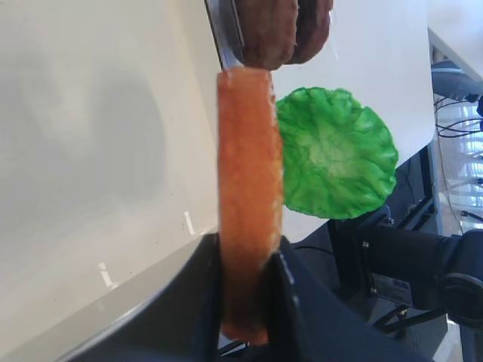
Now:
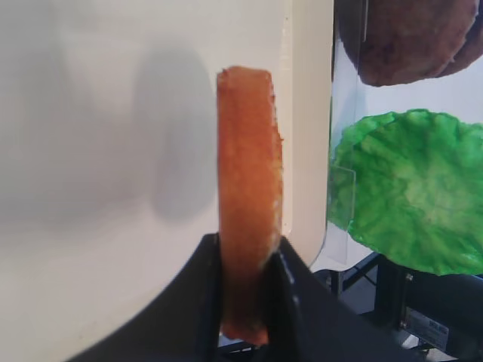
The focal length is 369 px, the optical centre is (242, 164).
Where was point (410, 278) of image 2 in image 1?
[367, 245]
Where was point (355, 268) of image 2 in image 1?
[309, 241]
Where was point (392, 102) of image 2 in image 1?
hidden
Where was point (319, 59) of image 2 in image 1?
[211, 64]
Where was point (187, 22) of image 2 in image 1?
[96, 52]
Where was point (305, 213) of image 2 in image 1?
hidden
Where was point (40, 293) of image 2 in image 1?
[14, 265]
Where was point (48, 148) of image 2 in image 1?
[3, 153]
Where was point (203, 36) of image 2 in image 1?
[111, 61]
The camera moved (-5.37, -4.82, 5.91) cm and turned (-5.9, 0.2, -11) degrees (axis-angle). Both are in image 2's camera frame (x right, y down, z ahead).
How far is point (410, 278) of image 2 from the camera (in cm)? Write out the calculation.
Match in image 1: (367, 245)
Lens distortion: small
Without the rotation = (367, 245) rotated by (5.9, -0.2, 11) degrees = (349, 228)
Parallax in x = 349 - 410 = -61 px
Pixels from centre = 349 - 242 = 107 px
Depth = (focal length * move right - pixels from centre * move ahead) / parallax = (369 * (-5.37) - 107 * 5.91) / (-61) = (-1981.53 - 632.37) / (-61) = -2613.9 / (-61) = 42.9 cm
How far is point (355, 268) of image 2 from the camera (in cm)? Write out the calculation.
Match in image 1: (309, 241)
Lens distortion: small
Without the rotation = (309, 241) rotated by (5.9, -0.2, 11) degrees = (294, 213)
Parallax in x = 294 - 355 = -61 px
Pixels from centre = 294 - 242 = 52 px
Depth = (focal length * move right - pixels from centre * move ahead) / parallax = (369 * (-5.37) - 52 * 5.91) / (-61) = (-1981.53 - 307.32) / (-61) = -2288.85 / (-61) = 37.5 cm
